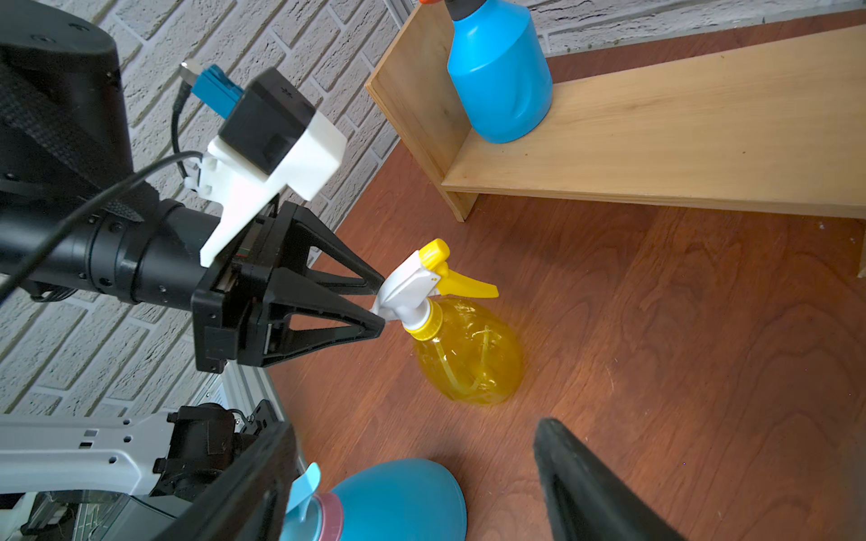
### Which direction, right or left, do you sweep the yellow trigger bottle at <467, 348> to get it closer to the gripper, as the camera sees it?
A) left
B) right
A) left

### If the photo is trimmed a little at a time from the top, which of the blue pump sprayer at <497, 64> or the yellow trigger bottle at <467, 348> gets cut off first?
A) the yellow trigger bottle
B) the blue pump sprayer
B) the blue pump sprayer

